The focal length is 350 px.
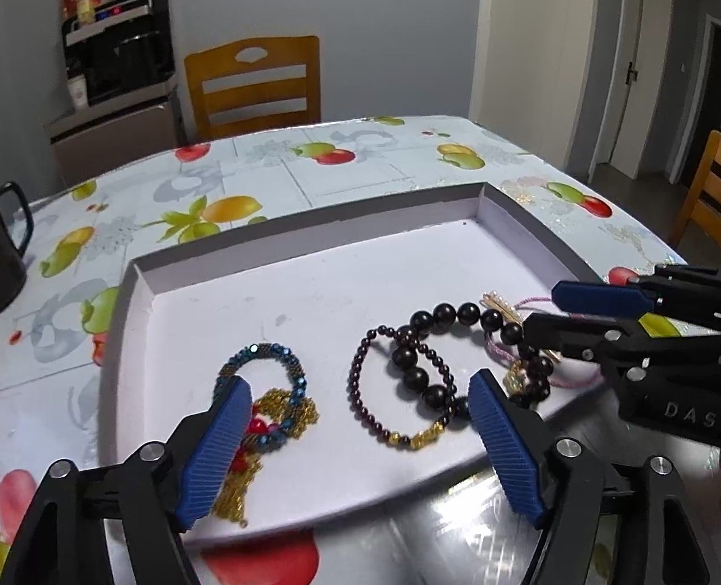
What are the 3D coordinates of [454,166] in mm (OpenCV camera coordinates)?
(114, -153, 400)

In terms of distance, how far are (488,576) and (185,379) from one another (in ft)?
0.621

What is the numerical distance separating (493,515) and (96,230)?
0.434 meters

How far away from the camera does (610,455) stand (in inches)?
5.72

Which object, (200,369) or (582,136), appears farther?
(582,136)

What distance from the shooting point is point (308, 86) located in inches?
37.83

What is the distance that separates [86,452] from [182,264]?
0.146 meters

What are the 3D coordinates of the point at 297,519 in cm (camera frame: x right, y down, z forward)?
(-2.8, 10.1, 13.2)

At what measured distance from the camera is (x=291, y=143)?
0.455 m

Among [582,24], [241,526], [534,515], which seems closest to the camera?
[534,515]

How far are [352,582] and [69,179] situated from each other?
112.4 centimetres

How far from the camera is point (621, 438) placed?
0.152 meters

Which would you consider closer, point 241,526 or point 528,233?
point 241,526

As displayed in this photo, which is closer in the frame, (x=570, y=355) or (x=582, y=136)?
(x=570, y=355)

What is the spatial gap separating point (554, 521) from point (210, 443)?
0.285ft

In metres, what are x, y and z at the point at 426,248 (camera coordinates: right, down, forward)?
(0.051, -0.035, 0.271)

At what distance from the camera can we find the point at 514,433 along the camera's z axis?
3.26 inches

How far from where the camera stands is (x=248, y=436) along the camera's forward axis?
15.3cm

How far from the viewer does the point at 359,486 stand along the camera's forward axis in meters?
0.145

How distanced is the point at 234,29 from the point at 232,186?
102.0 centimetres

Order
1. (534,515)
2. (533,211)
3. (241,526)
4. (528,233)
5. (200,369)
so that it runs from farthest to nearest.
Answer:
(533,211) > (528,233) > (200,369) > (241,526) > (534,515)

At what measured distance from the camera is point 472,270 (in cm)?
25.2

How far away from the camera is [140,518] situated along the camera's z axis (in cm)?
5.2
